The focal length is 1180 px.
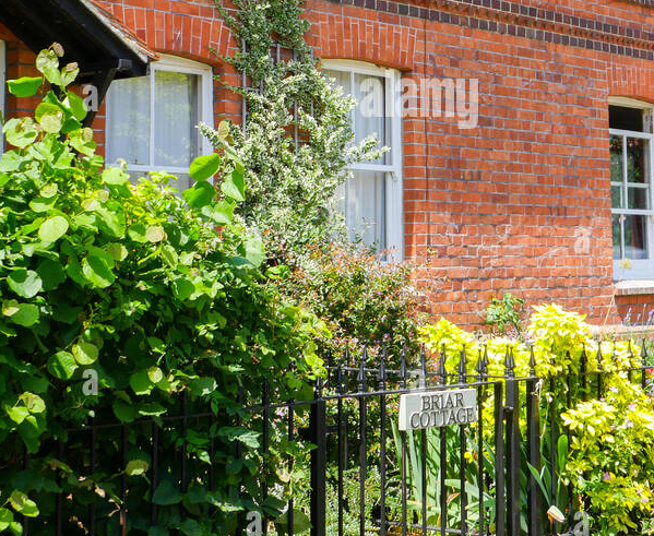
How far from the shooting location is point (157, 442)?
13.9 ft

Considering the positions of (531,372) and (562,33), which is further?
(562,33)

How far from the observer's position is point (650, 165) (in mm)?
13117

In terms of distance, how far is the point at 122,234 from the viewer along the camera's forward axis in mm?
3762

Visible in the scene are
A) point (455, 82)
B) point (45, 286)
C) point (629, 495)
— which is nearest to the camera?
point (45, 286)

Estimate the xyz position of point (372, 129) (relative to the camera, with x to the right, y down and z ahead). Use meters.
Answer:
(0.40, -1.22, 10.32)

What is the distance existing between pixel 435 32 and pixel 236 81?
2375mm

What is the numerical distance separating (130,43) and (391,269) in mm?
2751

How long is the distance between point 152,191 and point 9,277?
2.71 feet

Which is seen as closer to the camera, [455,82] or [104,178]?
[104,178]

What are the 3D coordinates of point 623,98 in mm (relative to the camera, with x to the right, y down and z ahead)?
(3290, -1866, 12746)

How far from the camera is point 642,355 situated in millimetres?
6840

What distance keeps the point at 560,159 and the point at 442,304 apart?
2319mm

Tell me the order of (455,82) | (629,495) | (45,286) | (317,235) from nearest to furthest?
(45,286), (629,495), (317,235), (455,82)

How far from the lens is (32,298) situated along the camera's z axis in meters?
3.56

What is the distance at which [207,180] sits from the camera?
4270 mm

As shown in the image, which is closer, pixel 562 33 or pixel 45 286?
pixel 45 286

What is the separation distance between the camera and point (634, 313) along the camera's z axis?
1242 cm

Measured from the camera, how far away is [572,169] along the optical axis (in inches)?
465

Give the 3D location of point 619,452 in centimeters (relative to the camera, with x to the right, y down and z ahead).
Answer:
(154, 97, 622)

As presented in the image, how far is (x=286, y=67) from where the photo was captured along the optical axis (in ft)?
30.3

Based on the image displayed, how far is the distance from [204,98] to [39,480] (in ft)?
18.6

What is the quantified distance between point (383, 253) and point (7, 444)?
6613 millimetres
